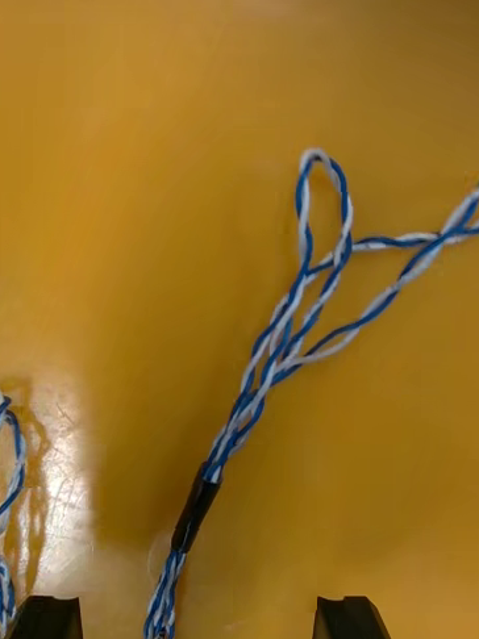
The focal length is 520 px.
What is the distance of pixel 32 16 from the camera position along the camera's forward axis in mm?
94

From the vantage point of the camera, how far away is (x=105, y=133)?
0.097 m

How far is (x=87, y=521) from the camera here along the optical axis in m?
0.113

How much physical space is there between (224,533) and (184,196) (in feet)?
0.240

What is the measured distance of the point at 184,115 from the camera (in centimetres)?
9.7

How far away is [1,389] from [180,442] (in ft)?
0.131

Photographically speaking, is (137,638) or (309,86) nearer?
(309,86)

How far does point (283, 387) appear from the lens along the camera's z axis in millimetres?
107

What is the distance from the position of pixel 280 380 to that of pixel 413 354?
0.088 ft

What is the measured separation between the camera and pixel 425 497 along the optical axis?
0.369 ft

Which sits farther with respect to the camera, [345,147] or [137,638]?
[137,638]

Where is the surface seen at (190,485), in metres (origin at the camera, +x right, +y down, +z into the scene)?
(-0.011, 0.037, 0.111)

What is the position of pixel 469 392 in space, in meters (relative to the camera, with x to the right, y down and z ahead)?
(0.046, 0.015, 0.107)

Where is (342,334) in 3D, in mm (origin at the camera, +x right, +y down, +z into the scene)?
(20, 3, 105)

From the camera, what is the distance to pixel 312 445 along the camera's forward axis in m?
0.110

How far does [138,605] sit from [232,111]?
11.1 cm

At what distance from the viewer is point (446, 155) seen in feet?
0.323

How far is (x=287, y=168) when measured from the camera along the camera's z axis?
9.9 cm

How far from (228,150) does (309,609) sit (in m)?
0.103

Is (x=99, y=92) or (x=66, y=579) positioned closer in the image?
(x=99, y=92)

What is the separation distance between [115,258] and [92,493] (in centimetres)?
5.3
